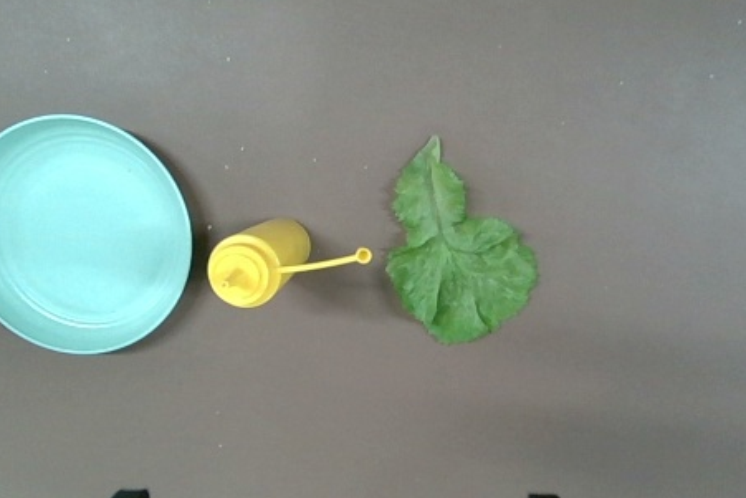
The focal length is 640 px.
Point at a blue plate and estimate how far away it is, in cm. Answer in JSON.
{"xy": [71, 215], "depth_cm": 53.9}
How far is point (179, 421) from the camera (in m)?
0.576
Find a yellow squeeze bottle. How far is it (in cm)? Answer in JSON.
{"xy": [255, 260], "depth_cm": 39.5}
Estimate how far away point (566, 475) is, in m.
0.574
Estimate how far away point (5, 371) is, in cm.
57.2
